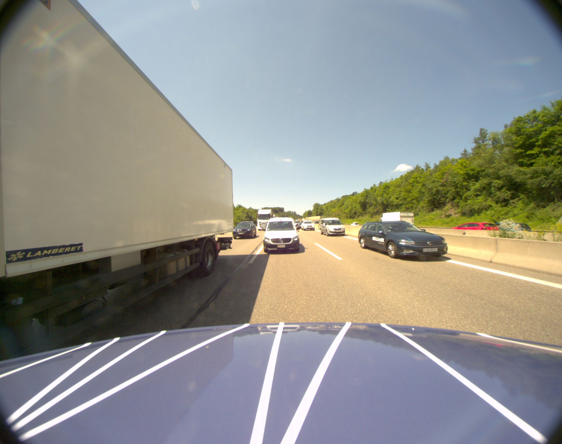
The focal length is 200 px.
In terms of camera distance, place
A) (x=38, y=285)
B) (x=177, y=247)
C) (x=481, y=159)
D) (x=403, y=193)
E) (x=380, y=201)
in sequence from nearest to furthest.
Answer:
(x=38, y=285), (x=177, y=247), (x=481, y=159), (x=403, y=193), (x=380, y=201)

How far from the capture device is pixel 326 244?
13369mm

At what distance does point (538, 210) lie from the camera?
86.8 feet

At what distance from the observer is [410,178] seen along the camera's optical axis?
6458 centimetres

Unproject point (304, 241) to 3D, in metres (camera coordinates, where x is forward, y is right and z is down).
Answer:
(16.04, 1.81, 1.38)

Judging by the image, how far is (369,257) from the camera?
337 inches

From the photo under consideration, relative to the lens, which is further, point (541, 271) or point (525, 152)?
point (525, 152)

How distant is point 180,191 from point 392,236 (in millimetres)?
7749

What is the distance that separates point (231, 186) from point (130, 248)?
622cm

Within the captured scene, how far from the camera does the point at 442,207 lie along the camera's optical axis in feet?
151

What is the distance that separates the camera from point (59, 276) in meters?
1.82

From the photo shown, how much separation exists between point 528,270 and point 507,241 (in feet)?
6.30

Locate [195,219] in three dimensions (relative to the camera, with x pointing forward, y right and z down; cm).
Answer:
(493, -217, -13)

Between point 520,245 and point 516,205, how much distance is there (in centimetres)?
3777

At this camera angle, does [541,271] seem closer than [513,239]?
Yes

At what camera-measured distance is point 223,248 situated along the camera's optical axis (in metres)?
8.53

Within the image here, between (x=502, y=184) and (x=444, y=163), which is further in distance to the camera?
(x=444, y=163)

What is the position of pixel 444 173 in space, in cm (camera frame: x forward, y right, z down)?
(4677, 3849, -1211)

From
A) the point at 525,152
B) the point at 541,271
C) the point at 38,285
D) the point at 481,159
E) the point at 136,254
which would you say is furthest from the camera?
the point at 481,159

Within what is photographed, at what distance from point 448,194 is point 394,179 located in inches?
1399

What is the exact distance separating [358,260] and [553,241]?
6.07 meters

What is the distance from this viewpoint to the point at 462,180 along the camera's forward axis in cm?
3716

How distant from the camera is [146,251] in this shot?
3118 millimetres
